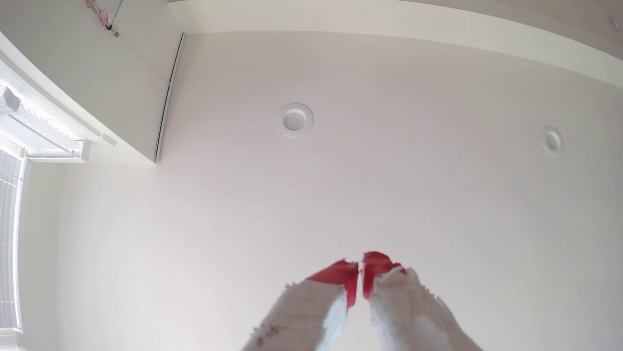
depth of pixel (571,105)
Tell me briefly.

Roughly 0.751 metres.

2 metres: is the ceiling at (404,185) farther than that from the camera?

no

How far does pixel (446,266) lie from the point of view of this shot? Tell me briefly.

Depth: 0.678 metres.

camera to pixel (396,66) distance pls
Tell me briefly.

Somewhere near 0.760 metres.

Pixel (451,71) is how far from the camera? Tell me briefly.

Close to 0.759 metres.

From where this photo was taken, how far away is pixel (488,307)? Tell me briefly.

Looks like 0.661 metres.

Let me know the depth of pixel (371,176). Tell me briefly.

About 0.713 metres from the camera.

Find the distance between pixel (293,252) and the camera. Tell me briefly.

Maybe 0.685 metres.

